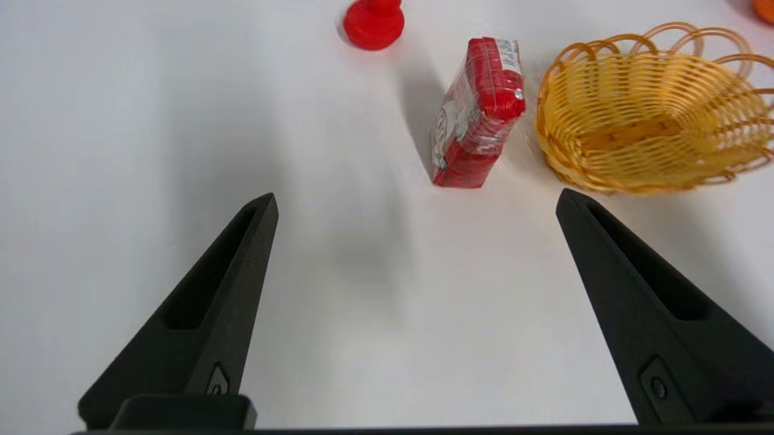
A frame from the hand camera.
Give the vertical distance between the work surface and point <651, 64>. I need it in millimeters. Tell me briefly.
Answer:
Measured up from the work surface, point <651, 64> is at 32 mm.
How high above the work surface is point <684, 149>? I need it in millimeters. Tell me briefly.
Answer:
Relative to the work surface, the height of point <684, 149> is 20 mm.
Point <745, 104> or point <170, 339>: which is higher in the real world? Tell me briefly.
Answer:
The one that's higher is point <170, 339>.
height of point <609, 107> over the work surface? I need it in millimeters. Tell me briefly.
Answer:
Measured up from the work surface, point <609, 107> is at 15 mm.
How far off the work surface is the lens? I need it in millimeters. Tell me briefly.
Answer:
The lens's height over the work surface is 236 mm.
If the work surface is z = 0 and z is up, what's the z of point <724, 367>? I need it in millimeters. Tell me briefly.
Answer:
Point <724, 367> is 171 mm above the work surface.
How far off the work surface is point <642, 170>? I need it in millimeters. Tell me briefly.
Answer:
Measured up from the work surface, point <642, 170> is at 19 mm.
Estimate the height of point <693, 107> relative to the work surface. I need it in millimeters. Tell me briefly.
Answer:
Measured up from the work surface, point <693, 107> is at 19 mm.
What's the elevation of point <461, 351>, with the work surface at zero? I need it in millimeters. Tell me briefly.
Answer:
Point <461, 351> is 0 mm above the work surface.
